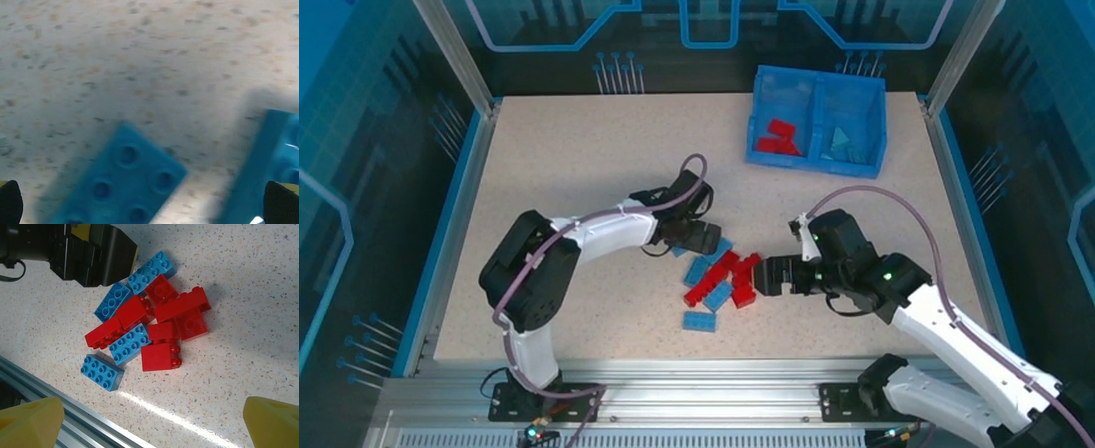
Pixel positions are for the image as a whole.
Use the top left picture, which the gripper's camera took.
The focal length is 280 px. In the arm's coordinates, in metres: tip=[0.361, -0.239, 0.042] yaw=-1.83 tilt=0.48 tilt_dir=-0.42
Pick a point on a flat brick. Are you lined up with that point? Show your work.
Flat brick: pixel (109, 210)
Going straight down, the gripper lands at: (138, 181)
Offset right in the image ~ -0.011 m
Offset up in the image ~ -0.012 m
Image right, in the arm's axes = (cos(yaw), sin(yaw)) = (cos(-1.83), sin(-1.83)) = (-0.256, -0.967)
Image up, in the arm's axes = (-sin(yaw), cos(yaw)) = (0.967, -0.256)
Move = offset right * image right + offset up * image up = -0.011 * (-0.256, -0.967) + (-0.012) * (0.967, -0.256) = (-0.009, 0.014) m
Target = tip + move = (0.361, -0.239) + (-0.009, 0.014) = (0.352, -0.225) m
Distance to move = sqrt((-0.009)**2 + 0.014**2) = 0.017 m
Lined up (within 0.02 m)? 0.017 < 0.02, so yes
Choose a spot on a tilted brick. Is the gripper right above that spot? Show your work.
Tilted brick: pixel (289, 166)
Going straight down, the gripper lands at: (138, 181)
Offset right in the image ~ 0.058 m
Offset up in the image ~ 0.006 m
Image right, in the arm's axes = (cos(yaw), sin(yaw)) = (cos(-1.83), sin(-1.83)) = (-0.256, -0.967)
Image up, in the arm's axes = (-sin(yaw), cos(yaw)) = (0.967, -0.256)
Move = offset right * image right + offset up * image up = 0.058 * (-0.256, -0.967) + 0.006 * (0.967, -0.256) = (-0.009, -0.058) m
Target = tip + move = (0.361, -0.239) + (-0.009, -0.058) = (0.352, -0.297) m
Distance to move = sqrt((-0.009)**2 + (-0.058)**2) = 0.059 m
Lined up (within 0.02 m)? 0.059 >= 0.02, so no
